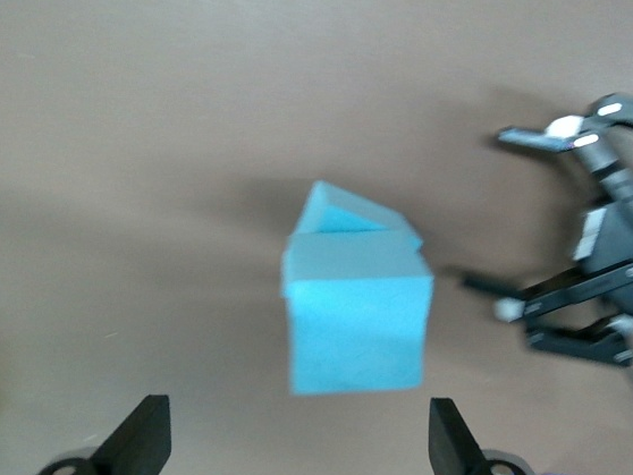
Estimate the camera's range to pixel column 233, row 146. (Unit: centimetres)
28.5 cm.
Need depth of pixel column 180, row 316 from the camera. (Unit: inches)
12.8 in.
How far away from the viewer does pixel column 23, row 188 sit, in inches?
11.3 in.
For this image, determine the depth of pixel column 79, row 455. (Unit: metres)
0.365 m.
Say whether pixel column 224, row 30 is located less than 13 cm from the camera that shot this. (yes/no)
No.
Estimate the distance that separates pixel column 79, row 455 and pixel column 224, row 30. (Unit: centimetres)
35.0 cm.
